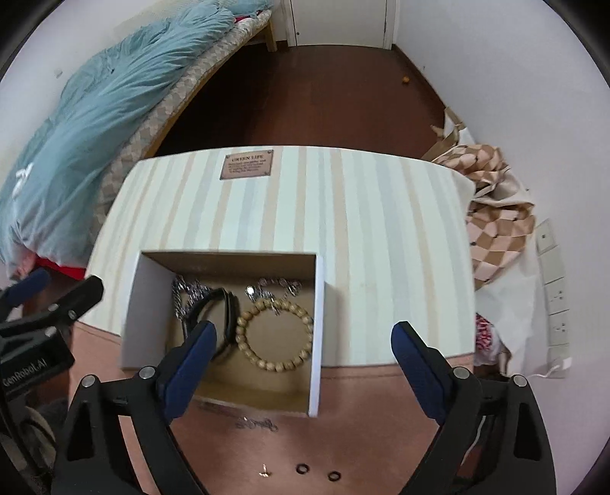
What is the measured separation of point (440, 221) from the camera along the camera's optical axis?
0.254m

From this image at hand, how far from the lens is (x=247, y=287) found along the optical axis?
9.45 inches

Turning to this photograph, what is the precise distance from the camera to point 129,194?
1.051 feet

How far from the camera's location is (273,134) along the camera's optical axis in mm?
965

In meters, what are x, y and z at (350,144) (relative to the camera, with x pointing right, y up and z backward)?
(0.198, 0.485, -0.906)

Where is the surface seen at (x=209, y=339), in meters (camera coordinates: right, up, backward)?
(-0.043, -0.037, -0.098)

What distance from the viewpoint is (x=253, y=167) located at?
0.305 meters

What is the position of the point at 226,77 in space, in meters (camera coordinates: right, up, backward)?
(-0.566, 1.335, -1.282)

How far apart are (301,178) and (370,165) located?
0.310 ft

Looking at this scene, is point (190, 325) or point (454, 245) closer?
point (190, 325)

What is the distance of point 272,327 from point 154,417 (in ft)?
0.588

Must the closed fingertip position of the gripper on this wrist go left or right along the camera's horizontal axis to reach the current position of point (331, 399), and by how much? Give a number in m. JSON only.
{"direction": "right", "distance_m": 0.026}

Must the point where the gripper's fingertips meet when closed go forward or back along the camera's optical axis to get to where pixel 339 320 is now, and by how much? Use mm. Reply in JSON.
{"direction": "forward", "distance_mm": 95}

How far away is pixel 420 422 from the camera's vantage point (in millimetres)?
176

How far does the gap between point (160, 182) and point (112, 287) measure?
0.182 metres

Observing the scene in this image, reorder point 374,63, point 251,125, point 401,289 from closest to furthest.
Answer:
1. point 401,289
2. point 251,125
3. point 374,63

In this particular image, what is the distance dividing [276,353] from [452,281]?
20.6cm

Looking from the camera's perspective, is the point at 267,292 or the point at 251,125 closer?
the point at 267,292

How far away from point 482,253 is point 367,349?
1.633 ft

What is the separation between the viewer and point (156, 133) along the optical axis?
460 millimetres

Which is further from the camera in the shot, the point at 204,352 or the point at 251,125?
the point at 251,125

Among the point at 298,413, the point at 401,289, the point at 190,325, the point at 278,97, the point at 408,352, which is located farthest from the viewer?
the point at 278,97

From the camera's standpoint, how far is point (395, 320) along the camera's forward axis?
219 mm

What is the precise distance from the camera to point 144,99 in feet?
1.216

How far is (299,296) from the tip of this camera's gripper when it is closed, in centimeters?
10.5

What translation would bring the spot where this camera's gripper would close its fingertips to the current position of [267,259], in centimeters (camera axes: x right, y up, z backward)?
(-3.0, 3.6, -6.1)

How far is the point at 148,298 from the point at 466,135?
0.956 metres
